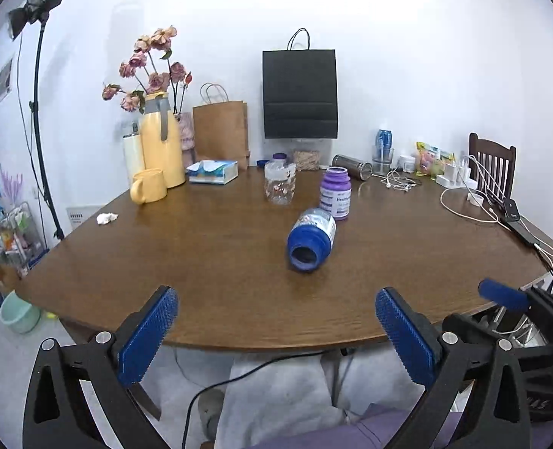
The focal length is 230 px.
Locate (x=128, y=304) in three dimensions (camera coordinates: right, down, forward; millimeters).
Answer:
(-194, 106, 250)

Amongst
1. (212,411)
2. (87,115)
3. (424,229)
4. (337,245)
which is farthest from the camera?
(87,115)

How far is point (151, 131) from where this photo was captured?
1.893 ft

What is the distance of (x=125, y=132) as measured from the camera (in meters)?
0.533

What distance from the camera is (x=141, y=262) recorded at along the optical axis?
0.337 metres

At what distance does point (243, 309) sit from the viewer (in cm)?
26.0

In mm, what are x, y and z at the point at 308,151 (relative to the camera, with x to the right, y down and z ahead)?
(117, -267, 822)

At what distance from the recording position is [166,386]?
73.8 centimetres

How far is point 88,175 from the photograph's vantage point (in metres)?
0.911

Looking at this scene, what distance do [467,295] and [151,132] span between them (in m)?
0.814

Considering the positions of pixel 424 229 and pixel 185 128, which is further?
pixel 185 128

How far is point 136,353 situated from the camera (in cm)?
6.1

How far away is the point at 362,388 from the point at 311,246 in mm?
242

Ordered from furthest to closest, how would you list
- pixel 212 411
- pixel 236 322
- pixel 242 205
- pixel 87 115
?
1. pixel 87 115
2. pixel 212 411
3. pixel 242 205
4. pixel 236 322

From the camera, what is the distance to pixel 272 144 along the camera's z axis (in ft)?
2.873

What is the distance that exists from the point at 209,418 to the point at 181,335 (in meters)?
0.726

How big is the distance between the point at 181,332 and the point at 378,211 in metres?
0.462

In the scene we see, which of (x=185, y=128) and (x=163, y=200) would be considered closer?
(x=163, y=200)

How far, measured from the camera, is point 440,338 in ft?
0.199

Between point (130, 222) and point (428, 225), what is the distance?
675 millimetres

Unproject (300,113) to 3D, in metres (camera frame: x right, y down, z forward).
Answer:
(0.080, -0.366, 0.712)

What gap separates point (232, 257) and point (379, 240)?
0.835 feet
